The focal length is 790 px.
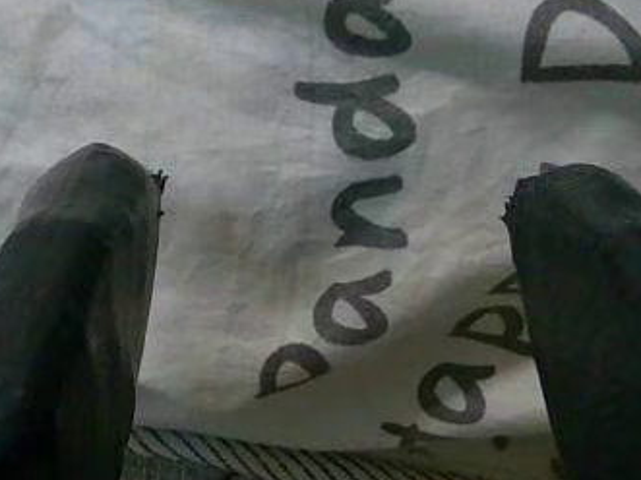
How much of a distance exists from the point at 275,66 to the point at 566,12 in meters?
0.05

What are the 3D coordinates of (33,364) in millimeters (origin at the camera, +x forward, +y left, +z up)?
(60, 22, -9)

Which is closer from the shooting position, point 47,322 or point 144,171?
point 47,322

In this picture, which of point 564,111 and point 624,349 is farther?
point 564,111

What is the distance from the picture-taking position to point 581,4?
0.423 ft

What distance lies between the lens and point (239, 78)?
13.5 centimetres

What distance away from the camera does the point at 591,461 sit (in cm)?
8.4

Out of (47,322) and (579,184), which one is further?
(579,184)

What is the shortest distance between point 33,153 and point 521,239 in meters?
0.09

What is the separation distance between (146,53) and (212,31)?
13 mm

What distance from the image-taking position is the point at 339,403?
16.4cm

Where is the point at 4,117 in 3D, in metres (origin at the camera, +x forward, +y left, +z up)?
(0.144, 0.060, 0.023)

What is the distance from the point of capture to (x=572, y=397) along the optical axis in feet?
0.29

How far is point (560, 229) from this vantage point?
3.56 inches

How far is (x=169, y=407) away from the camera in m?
0.16

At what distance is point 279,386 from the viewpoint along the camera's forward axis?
0.16 meters

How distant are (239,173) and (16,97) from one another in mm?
45

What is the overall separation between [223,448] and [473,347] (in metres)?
0.07

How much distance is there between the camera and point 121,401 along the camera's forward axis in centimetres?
8.2

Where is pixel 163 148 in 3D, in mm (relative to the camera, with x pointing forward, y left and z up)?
(140, 28, 17)

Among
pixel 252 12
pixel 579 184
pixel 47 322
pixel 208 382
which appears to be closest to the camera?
pixel 47 322

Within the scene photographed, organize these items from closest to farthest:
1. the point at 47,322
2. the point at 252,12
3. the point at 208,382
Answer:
the point at 47,322 < the point at 252,12 < the point at 208,382

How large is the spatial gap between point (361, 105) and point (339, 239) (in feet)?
0.08
